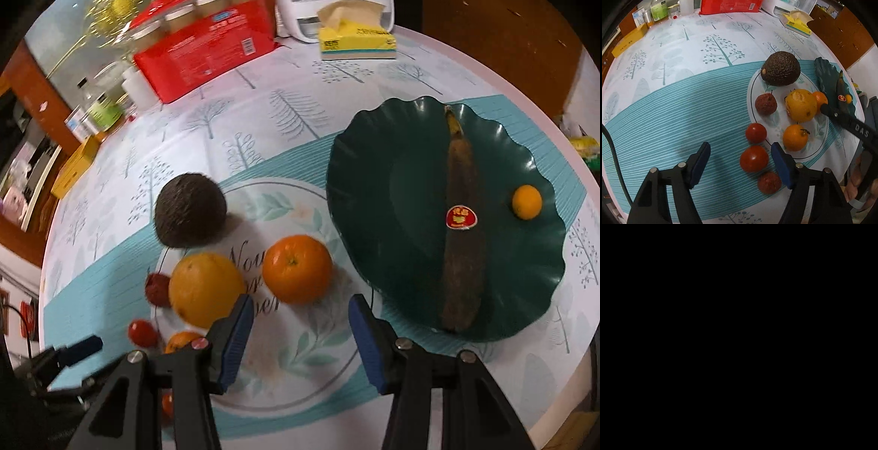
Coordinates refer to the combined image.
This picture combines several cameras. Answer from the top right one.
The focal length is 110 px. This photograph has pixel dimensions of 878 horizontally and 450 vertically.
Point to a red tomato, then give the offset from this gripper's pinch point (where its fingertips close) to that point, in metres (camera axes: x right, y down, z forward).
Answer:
(754,158), offset (0.017, 0.013, -0.018)

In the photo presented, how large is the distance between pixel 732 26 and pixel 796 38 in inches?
9.50

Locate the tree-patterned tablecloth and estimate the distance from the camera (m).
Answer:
(688,86), 0.152 m

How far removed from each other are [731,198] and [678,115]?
5.58 inches

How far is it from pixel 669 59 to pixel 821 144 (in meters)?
0.361

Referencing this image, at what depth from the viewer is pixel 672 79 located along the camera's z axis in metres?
0.151

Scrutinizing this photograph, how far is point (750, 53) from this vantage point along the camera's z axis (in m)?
0.195

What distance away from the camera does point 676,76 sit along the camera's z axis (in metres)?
0.153

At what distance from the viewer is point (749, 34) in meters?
0.222

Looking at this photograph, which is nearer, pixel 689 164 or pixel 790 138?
pixel 689 164

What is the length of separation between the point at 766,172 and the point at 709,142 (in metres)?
0.091

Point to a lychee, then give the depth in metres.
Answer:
[769,183], 0.107 metres

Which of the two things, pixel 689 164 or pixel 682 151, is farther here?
pixel 682 151

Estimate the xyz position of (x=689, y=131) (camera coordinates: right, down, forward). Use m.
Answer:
(-0.068, 0.021, 0.133)

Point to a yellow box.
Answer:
(628, 43)

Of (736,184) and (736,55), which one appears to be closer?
(736,184)

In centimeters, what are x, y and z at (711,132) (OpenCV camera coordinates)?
(-3.7, 2.2, 13.8)

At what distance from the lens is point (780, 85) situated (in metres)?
0.160

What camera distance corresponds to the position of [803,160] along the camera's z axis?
14.7 cm

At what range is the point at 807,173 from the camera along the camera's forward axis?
0.060 metres

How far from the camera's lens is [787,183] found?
63 millimetres

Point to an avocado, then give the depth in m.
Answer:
[780, 69], 0.135 m

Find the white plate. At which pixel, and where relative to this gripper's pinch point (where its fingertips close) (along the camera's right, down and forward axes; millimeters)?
[813, 142], offset (139, 13, 30)
